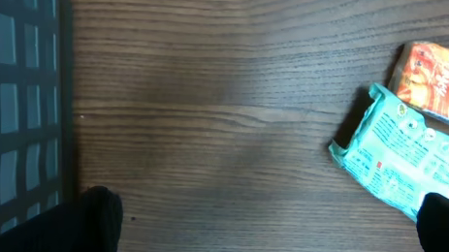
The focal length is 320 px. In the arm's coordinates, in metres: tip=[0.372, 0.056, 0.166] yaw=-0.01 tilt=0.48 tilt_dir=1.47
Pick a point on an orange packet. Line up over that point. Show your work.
Orange packet: pixel (443, 80)
Spot straight below the gripper: (255, 140)
Error right in the image ≈ 0.147 m
Error up in the image ≈ 0.051 m
Image right, in the arm's axes = (cos(yaw), sin(yaw)) = (cos(-0.01), sin(-0.01)) = (1.000, -0.010)
Image up, in the arm's axes = (-sin(yaw), cos(yaw)) = (0.010, 1.000)
Move = error right × image right + error up × image up = 0.147 × (1.000, -0.010) + 0.051 × (0.010, 1.000) = (0.148, 0.050) m
Target = tip + move = (0.372, 0.056) + (0.148, 0.050) = (0.520, 0.106) m
Length of the move = √(0.148² + 0.050²) = 0.156 m
Lined up to begin with (within 0.02 m)? 0.156 ≥ 0.02, so no
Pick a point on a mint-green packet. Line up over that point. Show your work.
Mint-green packet: pixel (404, 160)
Spot straight below the gripper: (255, 140)
Error right in the image ≈ 0.118 m
Error up in the image ≈ -0.013 m
Image right, in the arm's axes = (cos(yaw), sin(yaw)) = (cos(-0.01), sin(-0.01)) = (1.000, -0.010)
Image up, in the arm's axes = (-sin(yaw), cos(yaw)) = (0.010, 1.000)
Move = error right × image right + error up × image up = 0.118 × (1.000, -0.010) + (-0.013) × (0.010, 1.000) = (0.118, -0.014) m
Target = tip + move = (0.372, 0.056) + (0.118, -0.014) = (0.490, 0.042) m
Length of the move = √(0.118² + (-0.014)²) = 0.119 m
Lined up to begin with (within 0.02 m)? 0.119 ≥ 0.02, so no
